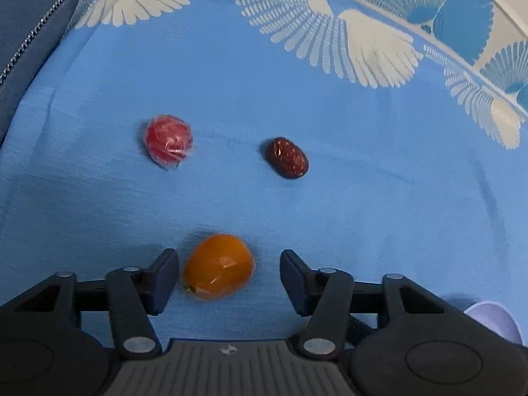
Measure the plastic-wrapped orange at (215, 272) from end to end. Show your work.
Physical span ≈ 4.0 cm
Endpoints: (200, 298), (238, 237)
Span in pixels = sqrt((238 - 200)^2 + (298 - 237)^2) = 72 px
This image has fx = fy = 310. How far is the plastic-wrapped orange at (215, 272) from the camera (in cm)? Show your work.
Distance = focal length * physical span / span in pixels = 310 * 4.0 / 72 = 17.2 cm
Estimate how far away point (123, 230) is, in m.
0.18
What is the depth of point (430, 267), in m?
0.22
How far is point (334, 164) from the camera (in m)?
0.24
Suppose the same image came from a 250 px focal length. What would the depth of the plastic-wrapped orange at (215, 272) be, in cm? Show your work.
Distance = focal length * physical span / span in pixels = 250 * 4.0 / 72 = 13.9 cm
